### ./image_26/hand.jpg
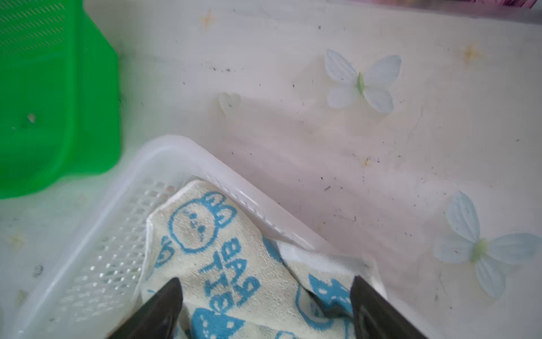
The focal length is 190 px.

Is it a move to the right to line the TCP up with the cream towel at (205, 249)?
No.
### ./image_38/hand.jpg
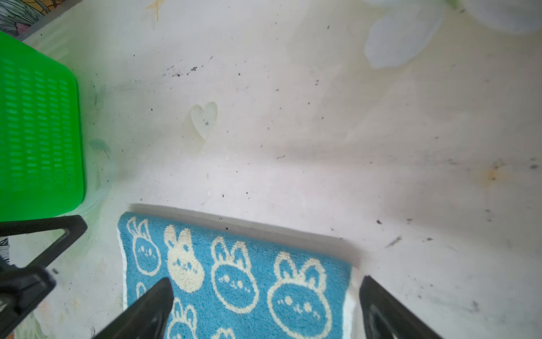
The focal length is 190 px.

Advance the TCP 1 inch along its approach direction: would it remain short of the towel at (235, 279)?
Yes.
